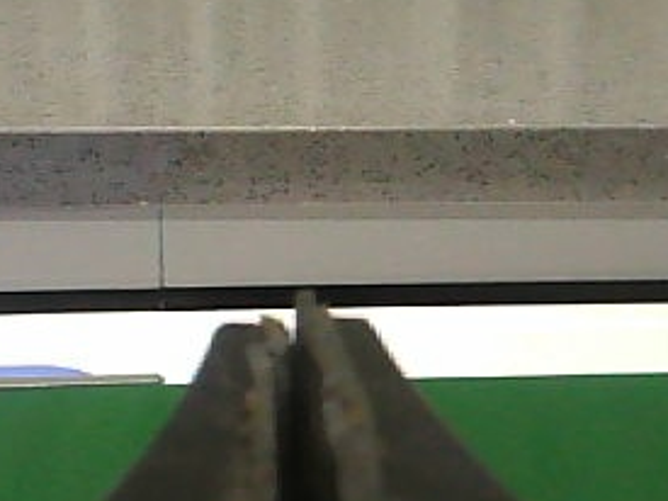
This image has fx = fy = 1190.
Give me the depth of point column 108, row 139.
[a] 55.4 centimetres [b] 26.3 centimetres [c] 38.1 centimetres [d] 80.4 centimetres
a
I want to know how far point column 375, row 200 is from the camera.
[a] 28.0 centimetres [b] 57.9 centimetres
b
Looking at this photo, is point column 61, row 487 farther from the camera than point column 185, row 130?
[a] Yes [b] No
b
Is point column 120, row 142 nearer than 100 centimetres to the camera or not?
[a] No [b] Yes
b
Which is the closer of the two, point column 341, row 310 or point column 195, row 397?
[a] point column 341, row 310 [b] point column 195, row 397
b
